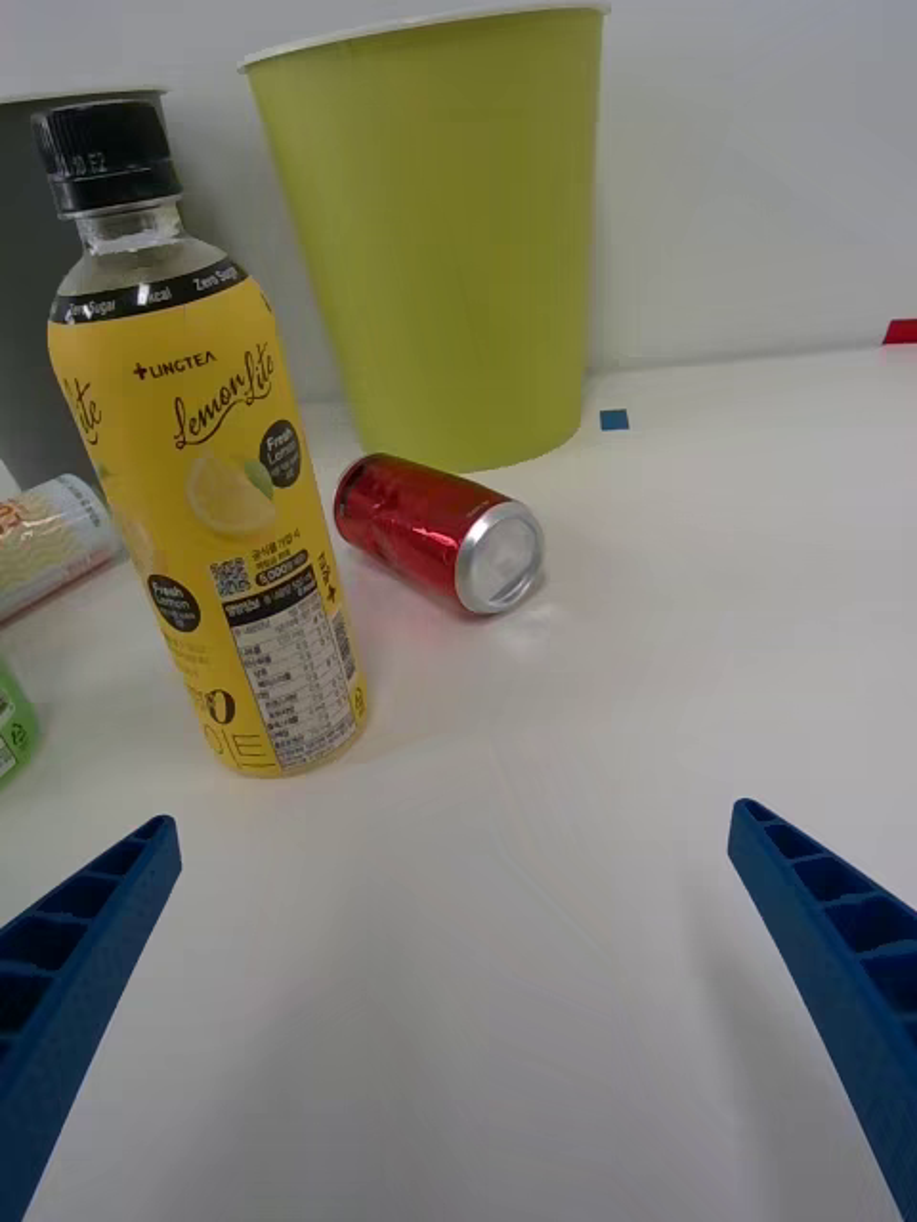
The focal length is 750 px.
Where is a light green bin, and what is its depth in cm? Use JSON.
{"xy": [444, 230], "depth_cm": 39.0}
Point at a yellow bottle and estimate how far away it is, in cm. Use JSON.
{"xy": [201, 461], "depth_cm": 20.4}
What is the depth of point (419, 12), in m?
0.479
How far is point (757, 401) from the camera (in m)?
0.515
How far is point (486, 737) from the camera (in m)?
0.279
